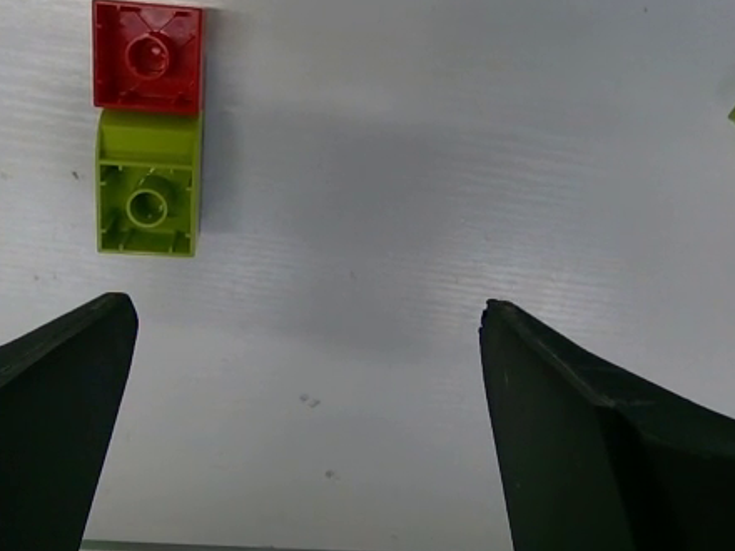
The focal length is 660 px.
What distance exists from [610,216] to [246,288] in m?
0.148

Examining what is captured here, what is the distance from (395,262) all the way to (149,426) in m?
0.126

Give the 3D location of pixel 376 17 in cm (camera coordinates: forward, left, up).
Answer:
(22.4, -0.3, 9.0)

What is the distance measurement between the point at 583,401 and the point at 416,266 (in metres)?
0.177

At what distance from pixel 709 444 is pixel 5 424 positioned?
90 mm

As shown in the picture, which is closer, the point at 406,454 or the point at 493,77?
the point at 493,77

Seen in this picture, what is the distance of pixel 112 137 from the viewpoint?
0.651ft

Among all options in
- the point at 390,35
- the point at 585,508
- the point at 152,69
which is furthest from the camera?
the point at 390,35

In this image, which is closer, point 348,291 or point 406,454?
point 348,291

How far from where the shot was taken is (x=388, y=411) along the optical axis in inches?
11.46

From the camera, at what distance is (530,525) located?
0.114m

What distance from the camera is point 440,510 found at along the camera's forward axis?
319 millimetres

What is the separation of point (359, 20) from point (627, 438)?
0.184m

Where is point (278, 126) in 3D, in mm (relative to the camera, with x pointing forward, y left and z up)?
(234, 33, 54)

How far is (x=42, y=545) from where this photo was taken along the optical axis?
10.5 centimetres

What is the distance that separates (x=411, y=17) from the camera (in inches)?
8.87

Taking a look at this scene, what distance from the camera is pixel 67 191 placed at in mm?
231

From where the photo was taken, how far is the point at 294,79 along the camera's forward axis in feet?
0.747

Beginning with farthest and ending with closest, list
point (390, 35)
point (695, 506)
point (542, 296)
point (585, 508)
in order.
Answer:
point (542, 296)
point (390, 35)
point (585, 508)
point (695, 506)

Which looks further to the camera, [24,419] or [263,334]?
[263,334]

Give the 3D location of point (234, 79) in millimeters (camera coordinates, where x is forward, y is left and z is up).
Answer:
(225, 47, 69)

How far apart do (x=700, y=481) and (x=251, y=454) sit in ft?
0.822

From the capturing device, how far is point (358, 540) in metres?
0.319
